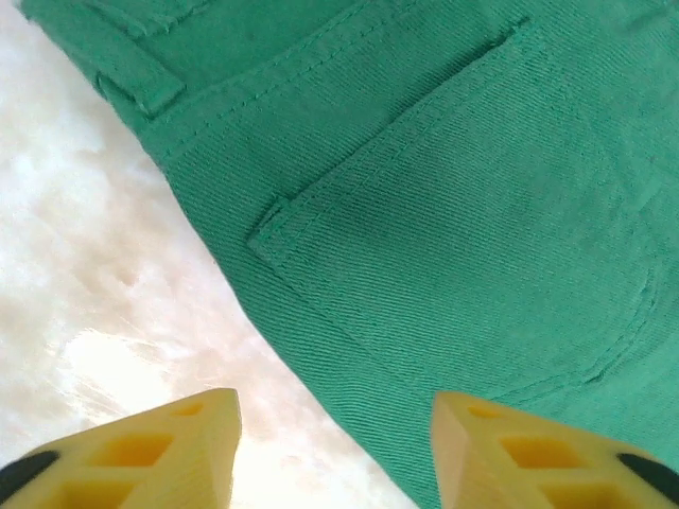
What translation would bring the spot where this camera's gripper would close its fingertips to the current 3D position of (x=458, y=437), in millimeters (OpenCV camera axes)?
(22, -2, -18)

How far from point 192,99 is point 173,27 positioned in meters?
0.025

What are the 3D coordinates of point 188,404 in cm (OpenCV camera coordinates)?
(-2.9, 2.9, 8.2)

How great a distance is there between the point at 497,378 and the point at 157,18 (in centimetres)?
18.3

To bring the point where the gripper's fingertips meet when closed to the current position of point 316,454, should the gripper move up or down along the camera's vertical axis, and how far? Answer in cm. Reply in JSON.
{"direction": "down", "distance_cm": 4.9}

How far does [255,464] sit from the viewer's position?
0.562ft

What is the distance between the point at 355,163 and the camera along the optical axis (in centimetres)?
15.2

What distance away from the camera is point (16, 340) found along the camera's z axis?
0.150 m

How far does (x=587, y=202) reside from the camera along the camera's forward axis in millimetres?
174

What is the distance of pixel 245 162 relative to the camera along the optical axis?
0.141 m

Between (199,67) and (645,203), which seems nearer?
(199,67)

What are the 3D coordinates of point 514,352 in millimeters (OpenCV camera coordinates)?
(76, 40, 174)

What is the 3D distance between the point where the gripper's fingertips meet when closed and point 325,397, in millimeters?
69

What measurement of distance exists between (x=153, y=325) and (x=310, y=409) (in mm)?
72

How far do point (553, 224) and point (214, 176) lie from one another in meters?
0.135

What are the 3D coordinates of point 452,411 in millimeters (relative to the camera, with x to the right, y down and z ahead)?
(23, 29, 79)

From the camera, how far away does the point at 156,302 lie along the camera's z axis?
0.158 meters

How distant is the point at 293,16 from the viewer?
143 millimetres

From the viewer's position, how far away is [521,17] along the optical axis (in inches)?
6.27

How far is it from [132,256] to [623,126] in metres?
0.206

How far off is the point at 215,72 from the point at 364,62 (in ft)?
0.172

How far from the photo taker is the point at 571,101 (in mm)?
168

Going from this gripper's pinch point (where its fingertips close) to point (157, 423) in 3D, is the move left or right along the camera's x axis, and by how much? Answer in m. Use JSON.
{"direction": "left", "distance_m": 0.032}
